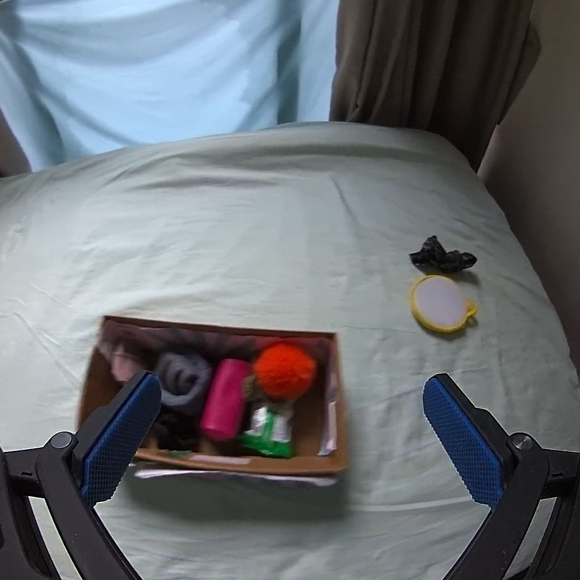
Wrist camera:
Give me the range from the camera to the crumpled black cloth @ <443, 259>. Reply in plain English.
The distance between the camera and the crumpled black cloth @ <443, 259> comes out to 0.530 metres.
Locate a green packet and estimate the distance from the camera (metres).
<271, 430>, 0.347 metres
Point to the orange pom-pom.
<284, 370>
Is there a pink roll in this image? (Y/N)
Y
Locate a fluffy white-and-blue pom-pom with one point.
This photo doesn't show any fluffy white-and-blue pom-pom.
